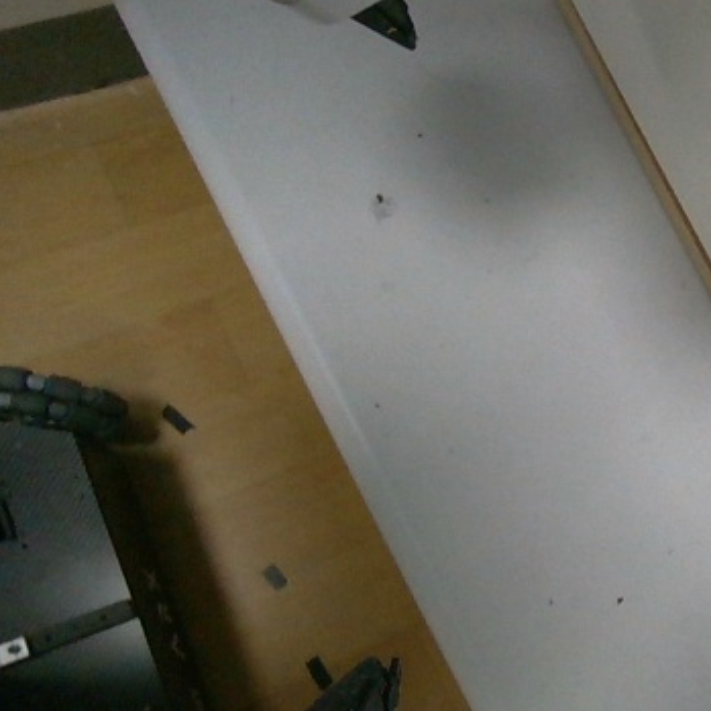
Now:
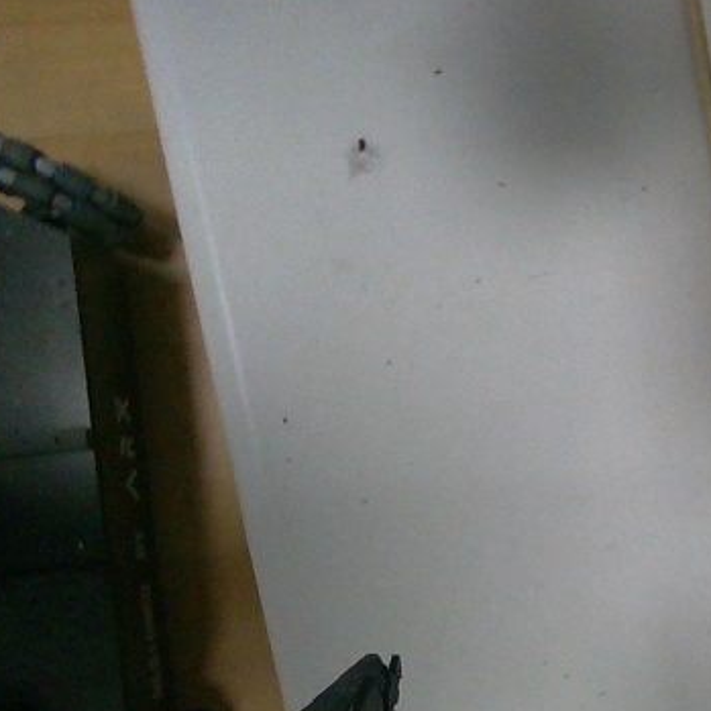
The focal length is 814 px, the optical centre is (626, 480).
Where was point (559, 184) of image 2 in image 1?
[528, 190]
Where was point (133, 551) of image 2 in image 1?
[193, 705]
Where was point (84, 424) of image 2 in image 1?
[124, 597]
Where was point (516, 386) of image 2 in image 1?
[539, 339]
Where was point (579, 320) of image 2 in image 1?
[571, 281]
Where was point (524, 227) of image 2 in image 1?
[512, 226]
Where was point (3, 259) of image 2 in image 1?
[18, 470]
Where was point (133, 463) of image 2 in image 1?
[173, 626]
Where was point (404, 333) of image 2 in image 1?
[446, 321]
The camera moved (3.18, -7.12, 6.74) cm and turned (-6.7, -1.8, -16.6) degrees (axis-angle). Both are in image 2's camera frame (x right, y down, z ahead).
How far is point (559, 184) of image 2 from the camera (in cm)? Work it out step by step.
In image 1: (528, 190)
Lens distortion: small
With the camera's turn undone = (528, 190) rotated by (6.7, 1.8, 16.6) degrees = (654, 66)
Parallax in y = 66 - 184 = -118 px
Pixels from centre = 66 - 480 = -414 px
Depth = (focal length · move down - pixels from centre · move ahead) / parallax = (814 · (-7.12) - (-414) · 6.74) / (-118) = (-5795.68 - (-2790.36)) / (-118) = -3005.32 / (-118) = 25.5 cm
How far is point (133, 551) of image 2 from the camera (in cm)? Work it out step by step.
In image 1: (193, 705)
Lens distortion: small
With the camera's turn undone = (193, 705) rotated by (6.7, 1.8, 16.6) degrees = (201, 480)
Parallax in y = 480 - 551 = -71 px
Pixels from centre = 480 - 480 = 0 px
Depth = (focal length · move down - pixels from centre · move ahead) / parallax = (814 · (-7.12) - 0 · 6.74) / (-71) = (-5795.68 - 0) / (-71) = -5795.68 / (-71) = 81.6 cm
